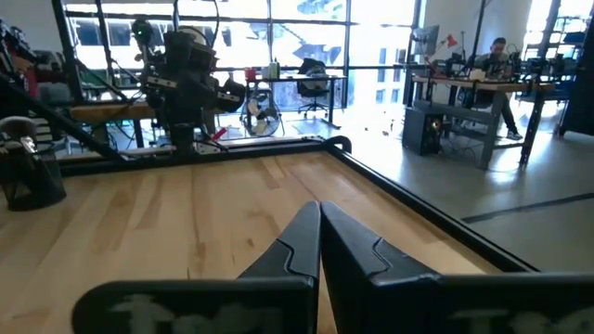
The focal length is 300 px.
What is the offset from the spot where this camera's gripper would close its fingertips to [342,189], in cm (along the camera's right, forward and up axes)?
(8.3, 48.6, -3.0)

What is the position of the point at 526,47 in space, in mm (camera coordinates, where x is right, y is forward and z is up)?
(2901, 3751, 1465)

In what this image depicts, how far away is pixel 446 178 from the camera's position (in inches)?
110.85

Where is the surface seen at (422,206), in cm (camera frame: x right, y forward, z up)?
(20.9, 49.4, -6.8)

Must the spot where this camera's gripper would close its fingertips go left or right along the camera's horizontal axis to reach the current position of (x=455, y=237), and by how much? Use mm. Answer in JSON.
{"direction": "right", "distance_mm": 219}

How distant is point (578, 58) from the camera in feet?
12.54

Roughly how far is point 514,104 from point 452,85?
0.71m

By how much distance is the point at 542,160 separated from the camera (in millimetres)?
3297

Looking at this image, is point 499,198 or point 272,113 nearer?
point 499,198

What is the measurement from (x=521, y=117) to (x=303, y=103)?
287.2 cm

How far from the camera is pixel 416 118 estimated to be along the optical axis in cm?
350.8

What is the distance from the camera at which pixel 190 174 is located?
2.189 feet

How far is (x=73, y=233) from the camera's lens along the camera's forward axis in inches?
17.45

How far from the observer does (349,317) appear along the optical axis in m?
0.07

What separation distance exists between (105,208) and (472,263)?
571 millimetres

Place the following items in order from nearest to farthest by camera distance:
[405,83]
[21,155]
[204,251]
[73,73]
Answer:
1. [204,251]
2. [21,155]
3. [73,73]
4. [405,83]

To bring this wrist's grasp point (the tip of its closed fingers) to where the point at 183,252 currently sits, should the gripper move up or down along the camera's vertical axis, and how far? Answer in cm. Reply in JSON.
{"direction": "down", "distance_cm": 9.9}

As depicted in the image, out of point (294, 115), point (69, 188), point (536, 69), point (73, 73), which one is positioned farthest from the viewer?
point (294, 115)

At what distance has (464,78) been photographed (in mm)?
3218

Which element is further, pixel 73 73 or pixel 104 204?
pixel 73 73

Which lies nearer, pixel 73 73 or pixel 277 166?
pixel 277 166

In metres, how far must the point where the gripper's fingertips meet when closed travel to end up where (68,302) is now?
0.35

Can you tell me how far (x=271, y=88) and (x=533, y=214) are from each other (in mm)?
3416

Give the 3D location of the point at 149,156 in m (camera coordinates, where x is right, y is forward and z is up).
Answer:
(-0.339, 0.706, 0.020)

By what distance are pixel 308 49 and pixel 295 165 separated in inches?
171.92

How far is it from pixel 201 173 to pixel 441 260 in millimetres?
499

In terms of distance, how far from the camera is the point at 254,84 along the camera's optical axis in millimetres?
4341
